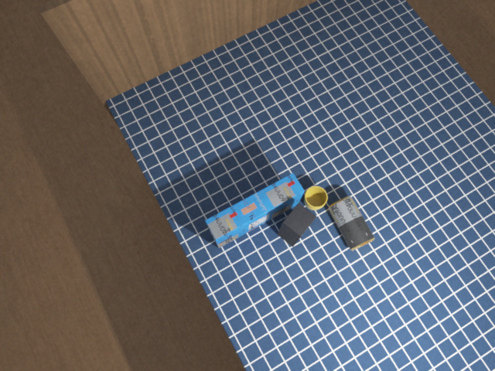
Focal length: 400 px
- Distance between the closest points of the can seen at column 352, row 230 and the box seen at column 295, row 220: 6.7 centimetres
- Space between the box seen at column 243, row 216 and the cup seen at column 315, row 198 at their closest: 1.2 centimetres
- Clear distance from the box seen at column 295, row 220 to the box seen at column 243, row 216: 2.1 centimetres
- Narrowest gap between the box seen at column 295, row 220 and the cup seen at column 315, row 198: 4.0 centimetres
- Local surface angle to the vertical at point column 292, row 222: 90 degrees
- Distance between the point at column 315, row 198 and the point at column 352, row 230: 13.4 centimetres
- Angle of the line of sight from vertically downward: 17 degrees
